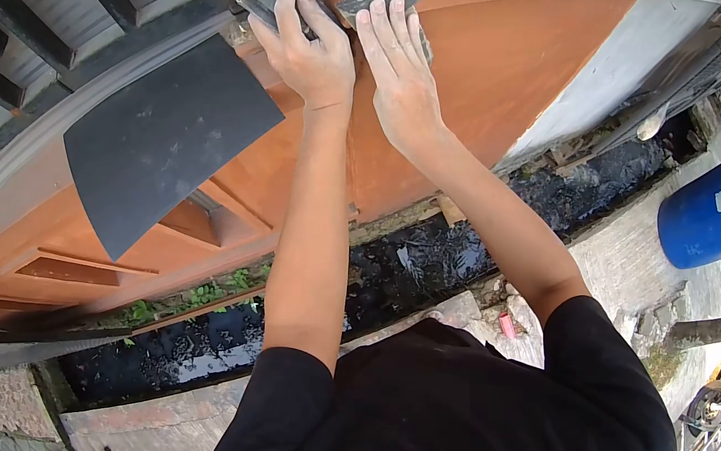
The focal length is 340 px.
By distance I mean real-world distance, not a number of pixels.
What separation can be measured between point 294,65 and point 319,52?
2.8 cm

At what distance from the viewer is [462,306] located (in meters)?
1.463

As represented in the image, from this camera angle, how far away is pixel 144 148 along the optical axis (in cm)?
34.2

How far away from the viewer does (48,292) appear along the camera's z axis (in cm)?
72.7

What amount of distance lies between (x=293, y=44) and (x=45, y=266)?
0.870 meters

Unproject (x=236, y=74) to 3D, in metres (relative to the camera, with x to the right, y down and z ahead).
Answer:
(-0.146, -0.179, 0.360)

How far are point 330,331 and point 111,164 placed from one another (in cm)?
33.2

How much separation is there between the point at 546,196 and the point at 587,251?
514 mm

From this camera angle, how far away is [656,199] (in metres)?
1.459

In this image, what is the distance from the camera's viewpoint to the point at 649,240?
4.598ft

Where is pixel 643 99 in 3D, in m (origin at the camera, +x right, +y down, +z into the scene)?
(1.576, -0.651, 1.296)

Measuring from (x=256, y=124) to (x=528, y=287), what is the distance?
1.207ft

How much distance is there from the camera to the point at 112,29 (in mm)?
251

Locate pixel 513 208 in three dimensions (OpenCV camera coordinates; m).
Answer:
(0.178, -0.018, 0.371)

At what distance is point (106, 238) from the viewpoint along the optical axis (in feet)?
1.106

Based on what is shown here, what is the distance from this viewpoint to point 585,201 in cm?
185.7

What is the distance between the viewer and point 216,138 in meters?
0.350
